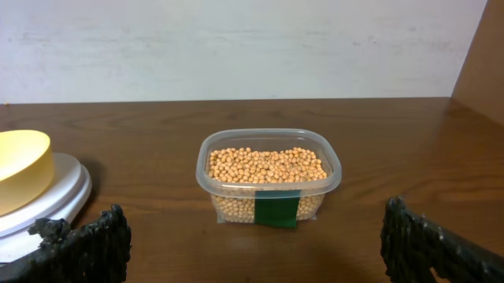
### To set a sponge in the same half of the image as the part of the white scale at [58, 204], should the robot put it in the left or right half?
left

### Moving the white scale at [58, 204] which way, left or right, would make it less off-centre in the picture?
right

